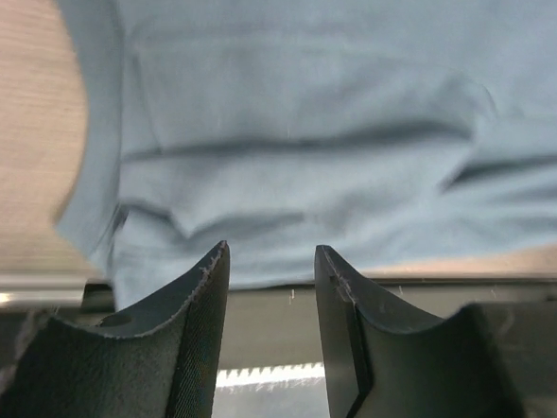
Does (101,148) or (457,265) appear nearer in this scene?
(101,148)

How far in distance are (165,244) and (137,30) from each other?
5.12 inches

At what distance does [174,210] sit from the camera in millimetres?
230

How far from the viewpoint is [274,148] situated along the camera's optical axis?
22.1cm

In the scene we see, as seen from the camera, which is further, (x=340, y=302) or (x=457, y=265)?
(x=457, y=265)

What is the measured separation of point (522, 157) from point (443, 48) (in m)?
0.13

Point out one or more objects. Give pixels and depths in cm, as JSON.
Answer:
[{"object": "shirt", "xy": [302, 117], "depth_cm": 21.3}]

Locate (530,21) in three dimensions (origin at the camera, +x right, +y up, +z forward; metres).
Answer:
(0.147, 0.110, 0.211)

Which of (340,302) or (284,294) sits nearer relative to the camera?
(340,302)

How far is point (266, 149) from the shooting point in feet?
0.72

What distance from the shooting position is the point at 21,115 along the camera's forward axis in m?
0.18

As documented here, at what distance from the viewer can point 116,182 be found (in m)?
0.21

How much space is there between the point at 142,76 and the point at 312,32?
8.7cm

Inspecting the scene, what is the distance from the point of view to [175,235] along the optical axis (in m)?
0.24

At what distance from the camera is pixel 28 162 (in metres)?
0.19

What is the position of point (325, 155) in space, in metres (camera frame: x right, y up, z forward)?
(0.030, 0.034, 0.233)

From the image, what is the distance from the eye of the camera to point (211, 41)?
0.18m

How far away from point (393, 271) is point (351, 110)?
0.17 meters
